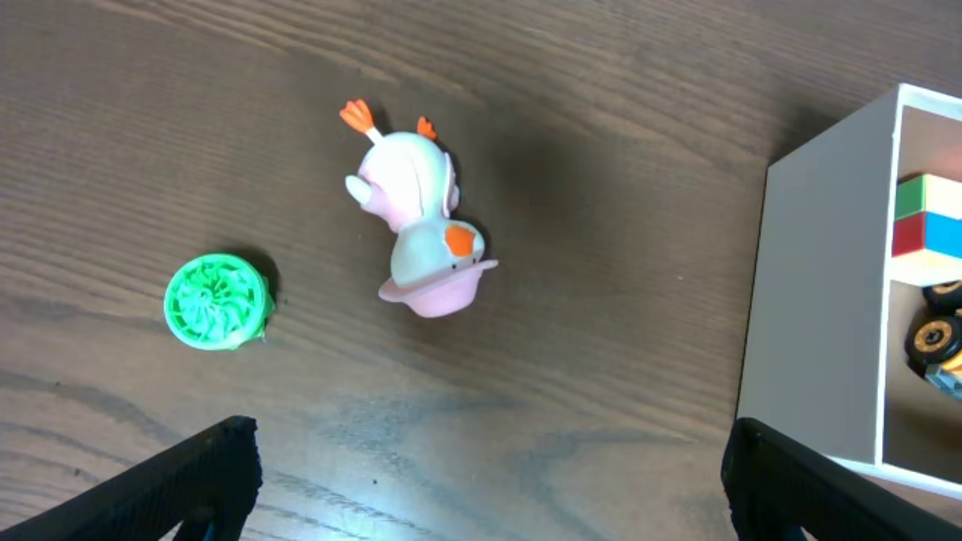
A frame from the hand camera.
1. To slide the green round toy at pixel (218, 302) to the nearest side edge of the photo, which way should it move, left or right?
Left.
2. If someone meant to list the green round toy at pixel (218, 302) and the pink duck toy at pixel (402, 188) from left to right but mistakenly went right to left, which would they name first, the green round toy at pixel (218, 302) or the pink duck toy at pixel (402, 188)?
The pink duck toy.
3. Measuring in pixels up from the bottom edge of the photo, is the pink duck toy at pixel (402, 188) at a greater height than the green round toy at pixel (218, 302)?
Yes.
